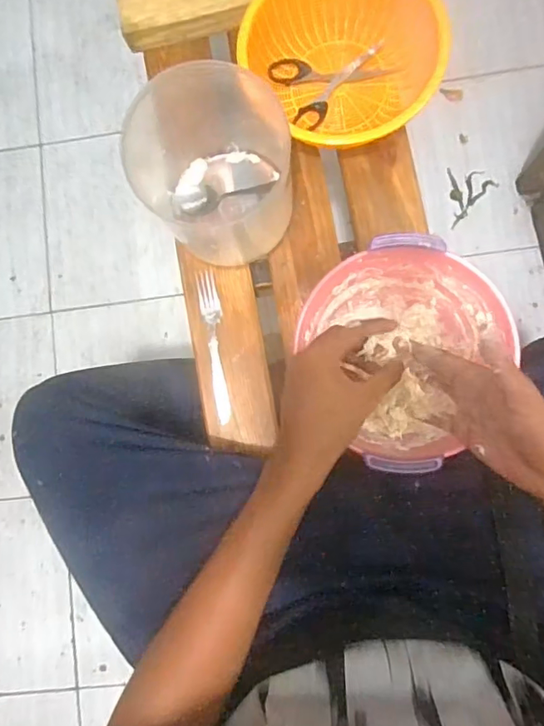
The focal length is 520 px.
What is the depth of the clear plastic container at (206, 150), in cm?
55.8
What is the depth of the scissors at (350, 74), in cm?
62.1
